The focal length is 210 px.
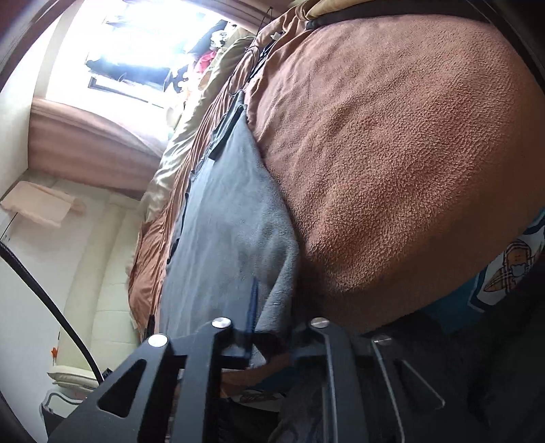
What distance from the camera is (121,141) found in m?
1.44

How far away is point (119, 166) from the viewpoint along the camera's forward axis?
1596 millimetres

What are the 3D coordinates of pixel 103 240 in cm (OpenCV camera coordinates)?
(-141.0, 8.4, 143.6)

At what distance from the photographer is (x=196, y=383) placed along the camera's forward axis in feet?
0.17

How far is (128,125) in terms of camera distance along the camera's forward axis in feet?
4.48

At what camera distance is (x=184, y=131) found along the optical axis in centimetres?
117.6

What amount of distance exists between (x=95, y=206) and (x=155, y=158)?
875 millimetres

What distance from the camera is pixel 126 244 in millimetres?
1531

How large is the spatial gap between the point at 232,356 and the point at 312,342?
33 millimetres

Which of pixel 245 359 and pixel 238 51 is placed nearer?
pixel 245 359

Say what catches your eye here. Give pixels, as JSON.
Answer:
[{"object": "grey cloth", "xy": [232, 239]}]

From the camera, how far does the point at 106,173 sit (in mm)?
1598

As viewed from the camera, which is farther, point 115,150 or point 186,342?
point 115,150

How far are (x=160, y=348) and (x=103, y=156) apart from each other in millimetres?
2175

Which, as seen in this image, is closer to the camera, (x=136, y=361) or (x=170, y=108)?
(x=136, y=361)

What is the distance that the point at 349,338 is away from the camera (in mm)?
74

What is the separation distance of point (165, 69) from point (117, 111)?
0.60 metres

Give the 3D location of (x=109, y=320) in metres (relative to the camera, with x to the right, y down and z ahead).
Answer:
(-1.051, 0.585, 1.030)
